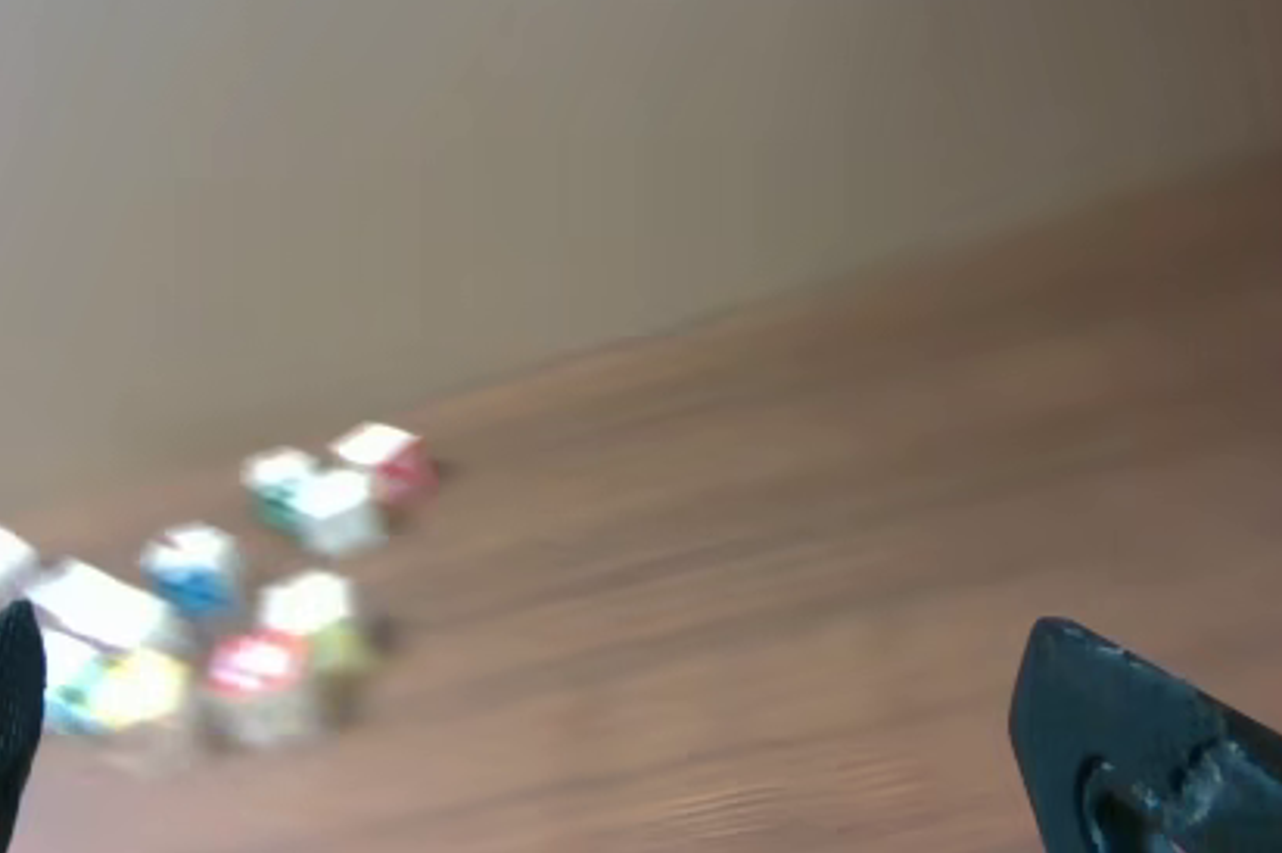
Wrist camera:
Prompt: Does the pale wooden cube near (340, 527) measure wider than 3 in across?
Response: No

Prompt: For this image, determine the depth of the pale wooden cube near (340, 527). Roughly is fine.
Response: Roughly 21 in

